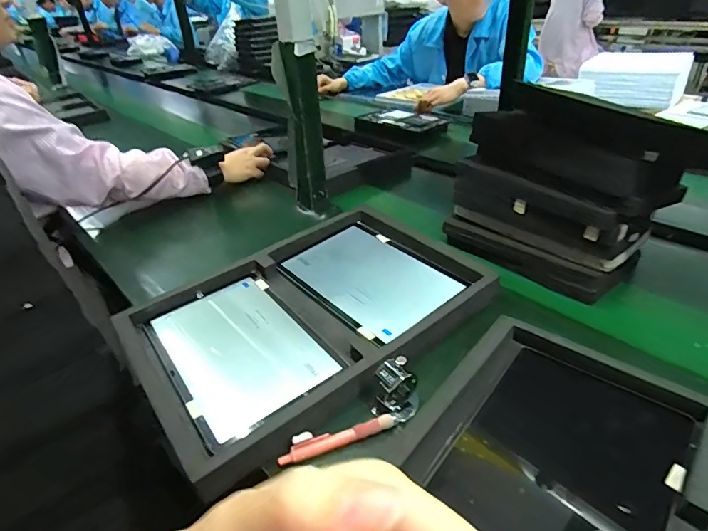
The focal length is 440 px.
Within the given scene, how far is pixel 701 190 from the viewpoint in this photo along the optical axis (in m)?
1.059

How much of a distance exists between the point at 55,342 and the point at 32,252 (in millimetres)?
158

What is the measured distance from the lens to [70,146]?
0.828 metres

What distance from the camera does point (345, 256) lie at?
26.93 inches

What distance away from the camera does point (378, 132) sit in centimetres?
129.9

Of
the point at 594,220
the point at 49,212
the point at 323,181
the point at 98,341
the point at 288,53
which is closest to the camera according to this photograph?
the point at 594,220

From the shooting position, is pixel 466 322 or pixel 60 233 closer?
pixel 466 322

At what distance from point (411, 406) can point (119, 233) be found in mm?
767

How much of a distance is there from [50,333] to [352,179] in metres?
0.604

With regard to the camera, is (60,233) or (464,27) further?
(464,27)

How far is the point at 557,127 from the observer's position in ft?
2.094

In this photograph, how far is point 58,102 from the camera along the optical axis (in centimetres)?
180.7

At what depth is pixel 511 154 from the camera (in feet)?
2.221

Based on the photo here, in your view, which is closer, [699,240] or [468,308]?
[468,308]

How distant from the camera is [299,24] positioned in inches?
27.70

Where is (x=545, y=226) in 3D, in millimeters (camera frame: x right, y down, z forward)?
(267, -54, 613)

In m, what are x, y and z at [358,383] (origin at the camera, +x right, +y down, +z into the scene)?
(0.005, 0.127, 0.473)

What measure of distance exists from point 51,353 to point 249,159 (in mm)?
542

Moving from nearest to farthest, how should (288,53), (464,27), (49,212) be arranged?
(288,53), (49,212), (464,27)

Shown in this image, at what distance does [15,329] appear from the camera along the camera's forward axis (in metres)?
0.565

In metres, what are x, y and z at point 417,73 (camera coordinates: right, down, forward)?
(0.279, -0.840, 1.922)

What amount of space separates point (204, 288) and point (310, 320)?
175mm
